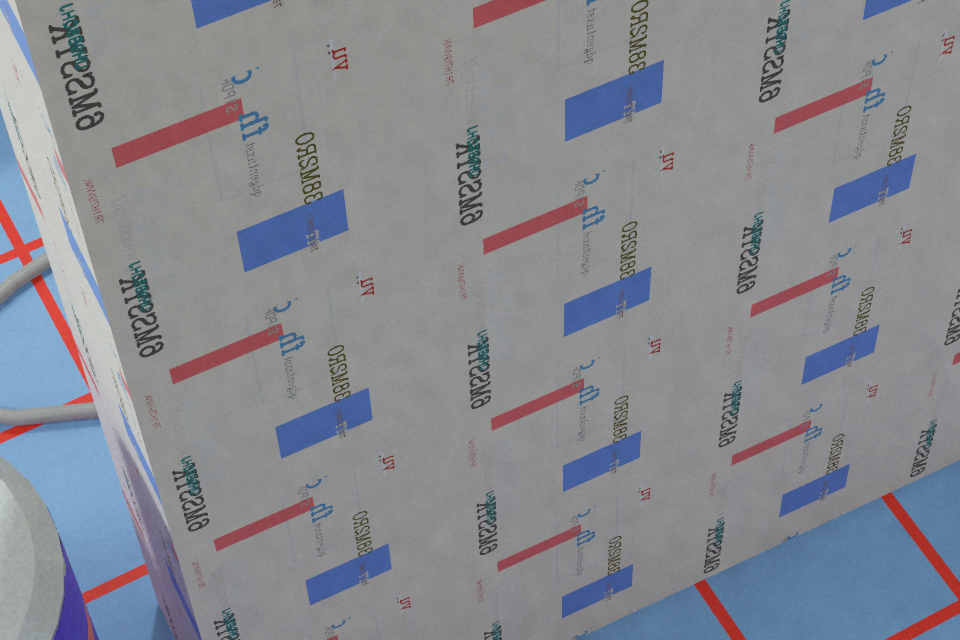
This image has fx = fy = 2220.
Question: What's the 3D distance point (x=838, y=414) to point (x=650, y=106)? In centimetres, please.
Answer: approximately 13.5 cm

Question: Can you tell if point (x=109, y=3) is more than 20 cm away from the camera?
Answer: yep

Question: What is the distance between the camera and point (x=866, y=432)? In centimetres, please.
Answer: approximately 47.1 cm

Question: Is point (x=957, y=250) further back in the scene than point (x=650, y=106)?
Answer: yep

Question: Check whether the distance from the camera to point (x=151, y=544) is below 20 cm.
Answer: nope

Question: From the camera's point of view, is point (x=838, y=414) more than 20 cm away?
Answer: yep

